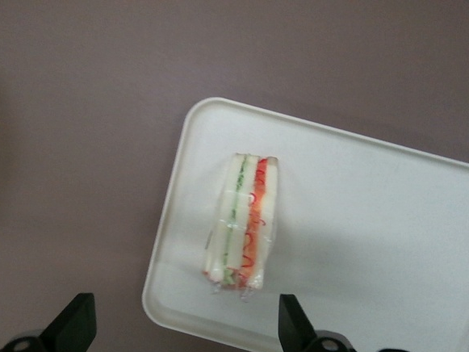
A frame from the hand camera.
1. I want to touch the sandwich. How should I move, in my own frame, in centimetres?
Right: 4.0 cm; up: 0.7 cm; forward: 11.6 cm
2. Left/right offset of the cream tray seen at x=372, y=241 with respect to the end effector, in centimetres?
Right: 18.8 cm
3. What depth would a depth sensor at the camera report for the cream tray, in centimetres?
Roughly 34.2 cm
